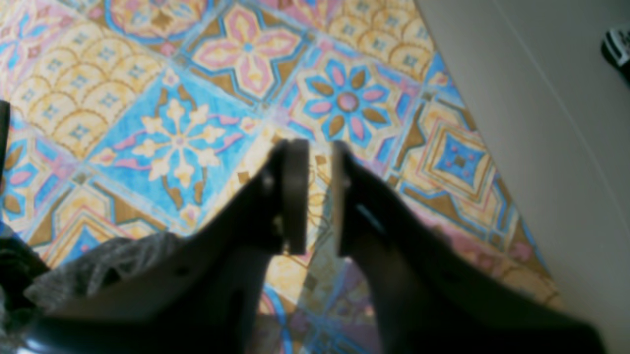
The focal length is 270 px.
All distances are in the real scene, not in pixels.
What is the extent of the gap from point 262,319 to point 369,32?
228 millimetres

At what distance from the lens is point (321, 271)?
16.2cm

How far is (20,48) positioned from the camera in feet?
0.656

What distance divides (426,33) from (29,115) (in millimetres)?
307

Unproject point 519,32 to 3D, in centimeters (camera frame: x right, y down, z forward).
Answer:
(18.1, -12.9, 23.6)

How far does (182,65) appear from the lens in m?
0.204

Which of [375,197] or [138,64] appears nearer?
[375,197]

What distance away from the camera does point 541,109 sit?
21.0 cm

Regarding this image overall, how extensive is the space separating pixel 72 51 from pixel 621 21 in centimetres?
48.4

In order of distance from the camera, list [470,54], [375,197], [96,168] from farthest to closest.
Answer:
[470,54] → [96,168] → [375,197]

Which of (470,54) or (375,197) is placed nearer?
(375,197)

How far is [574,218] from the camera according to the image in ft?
0.598

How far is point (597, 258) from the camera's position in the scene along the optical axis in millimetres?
174

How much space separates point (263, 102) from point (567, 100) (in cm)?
24.3

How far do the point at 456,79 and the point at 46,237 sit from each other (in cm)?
30.2

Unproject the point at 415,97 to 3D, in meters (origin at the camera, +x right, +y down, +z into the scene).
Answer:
(0.077, -0.062, 0.207)

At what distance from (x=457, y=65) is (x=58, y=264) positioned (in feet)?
1.013

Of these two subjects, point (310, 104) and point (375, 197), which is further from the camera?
point (310, 104)

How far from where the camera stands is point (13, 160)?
173 millimetres

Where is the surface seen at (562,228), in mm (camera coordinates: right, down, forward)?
(167, 34, 179)

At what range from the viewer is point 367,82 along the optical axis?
209mm

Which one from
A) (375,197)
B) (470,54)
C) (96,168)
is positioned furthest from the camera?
(470,54)

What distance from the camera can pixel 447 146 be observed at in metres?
0.195
